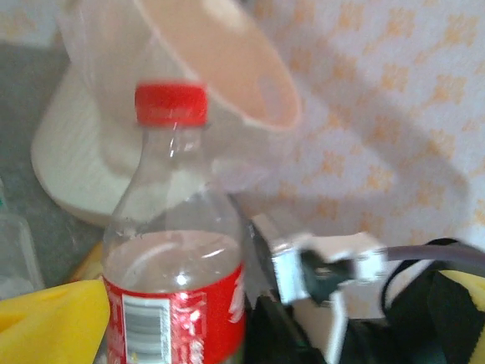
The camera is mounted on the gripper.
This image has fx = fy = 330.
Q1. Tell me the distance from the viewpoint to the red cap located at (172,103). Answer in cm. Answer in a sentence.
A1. From the viewpoint of this photo, the red cap located at (172,103) is 13.8 centimeters away.

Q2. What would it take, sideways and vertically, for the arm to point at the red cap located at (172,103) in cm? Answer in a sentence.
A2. To aim the arm at the red cap located at (172,103), jog it 4.0 centimeters to the left and 3.6 centimeters up.

